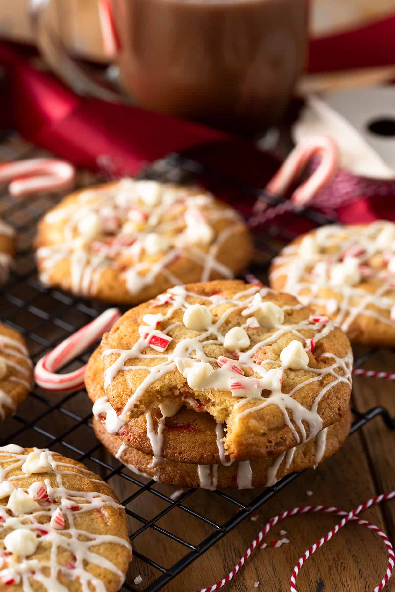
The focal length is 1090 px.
From where this photo was taken, how far away is the point at [147, 421]? Reply in plain English.
The point at [147, 421] sits 35.3 cm from the camera.
Which object has the greater depth, the point at [248, 368] or the point at [118, 160]? Reply in plain English.
Of the point at [248, 368] and the point at [118, 160], the one farther from the camera is the point at [118, 160].
Estimate the true distance between the cookie with bite taken out @ [230, 365] and the peppermint cookie @ [227, 467]. Reply in plain English.
The cookie with bite taken out @ [230, 365] and the peppermint cookie @ [227, 467] are 3.5 cm apart.
camera to the cookie with bite taken out @ [230, 365] distance pls
Reply in plain English.
Relative to the camera, the cookie with bite taken out @ [230, 365] sits at a depth of 35.4 cm.
